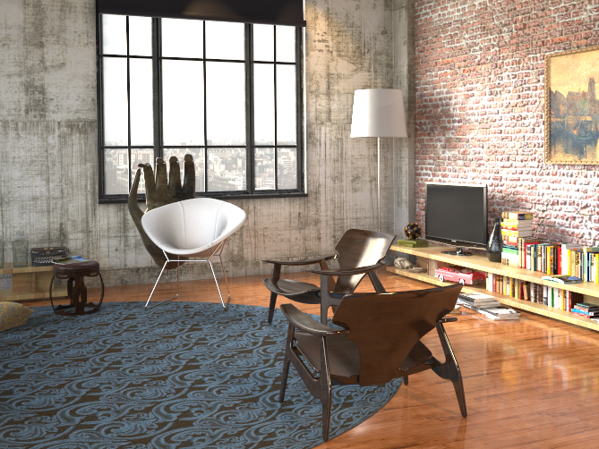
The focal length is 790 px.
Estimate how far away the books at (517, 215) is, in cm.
791.9
